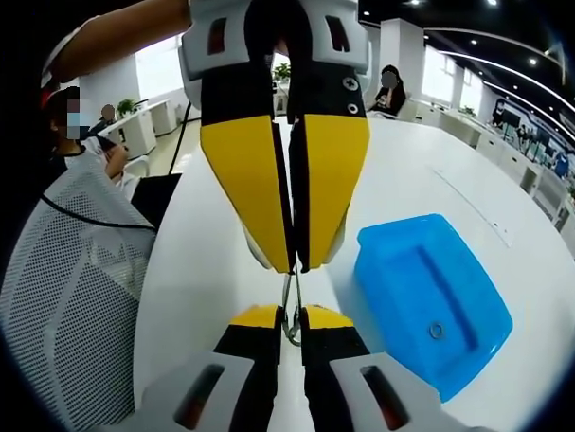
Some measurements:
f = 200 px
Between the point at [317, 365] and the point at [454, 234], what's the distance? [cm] 20.4 cm
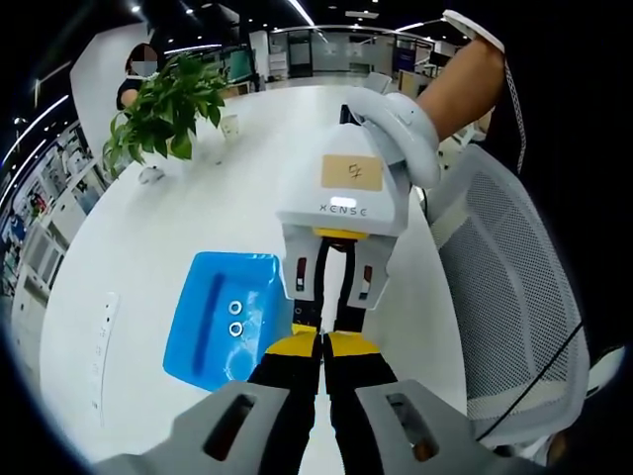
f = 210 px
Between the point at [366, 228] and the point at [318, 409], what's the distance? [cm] 21.0 cm
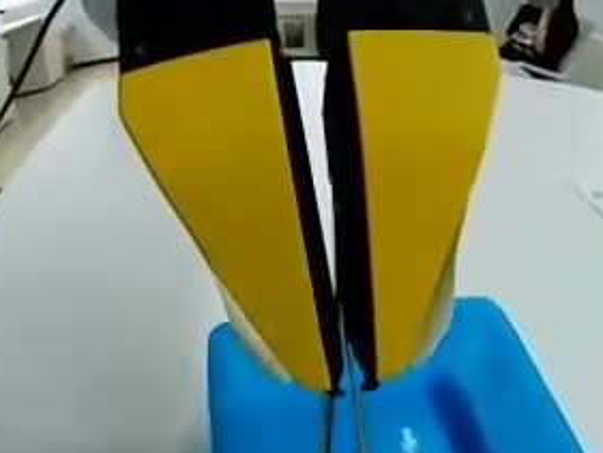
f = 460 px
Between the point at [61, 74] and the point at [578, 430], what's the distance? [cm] 470.0 cm
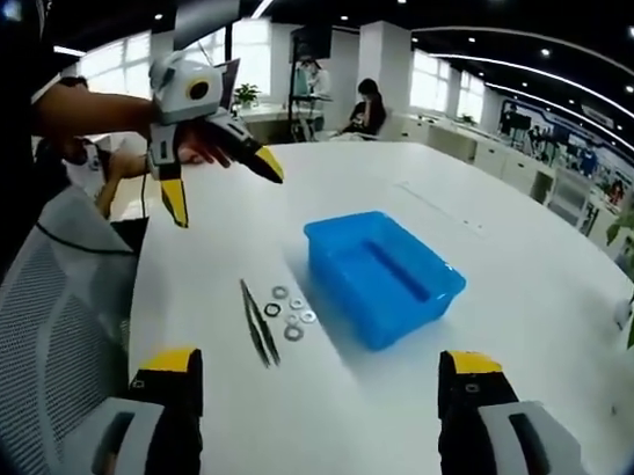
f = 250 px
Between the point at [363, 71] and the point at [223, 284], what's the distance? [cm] 461.2 cm
